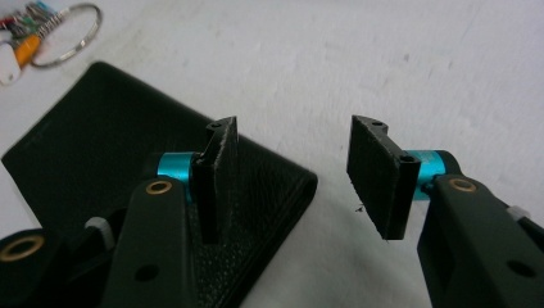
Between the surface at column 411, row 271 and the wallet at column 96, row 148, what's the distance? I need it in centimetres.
18.2 centimetres

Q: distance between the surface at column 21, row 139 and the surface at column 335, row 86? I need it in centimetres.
22.8 centimetres

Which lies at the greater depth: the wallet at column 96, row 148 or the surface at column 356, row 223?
the wallet at column 96, row 148

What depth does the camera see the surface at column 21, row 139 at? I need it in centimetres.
20.4 centimetres

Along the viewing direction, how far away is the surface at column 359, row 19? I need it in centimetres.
16.6 centimetres

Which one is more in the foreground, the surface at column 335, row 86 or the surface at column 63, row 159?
the surface at column 335, row 86

